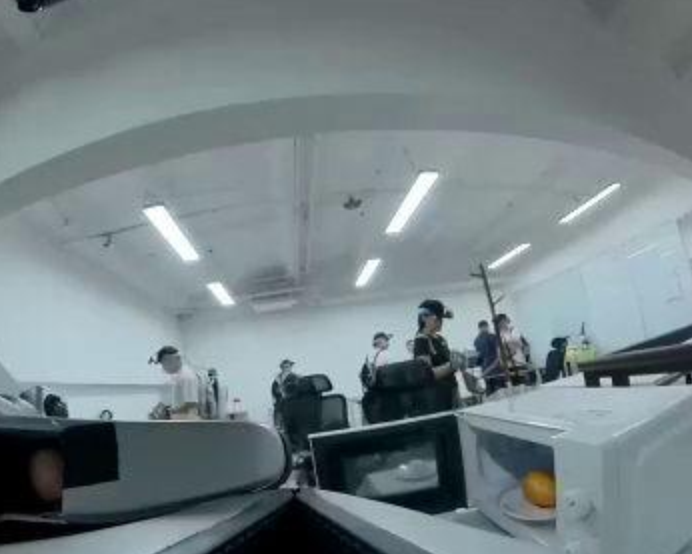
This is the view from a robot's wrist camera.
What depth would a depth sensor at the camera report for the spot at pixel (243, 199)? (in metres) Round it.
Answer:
3.4
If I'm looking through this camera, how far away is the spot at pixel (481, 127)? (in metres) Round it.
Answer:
1.4
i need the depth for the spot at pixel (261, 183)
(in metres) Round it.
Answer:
3.2
